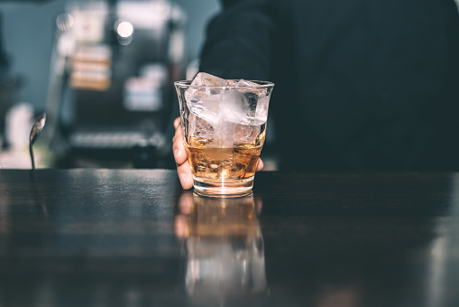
camera-to-metal spoon distance = 0.727 m
line length the glass rim seen at (225, 86) to the metal spoon seen at (35, 134) = 0.230 m
depth of point (233, 143) = 0.619 m
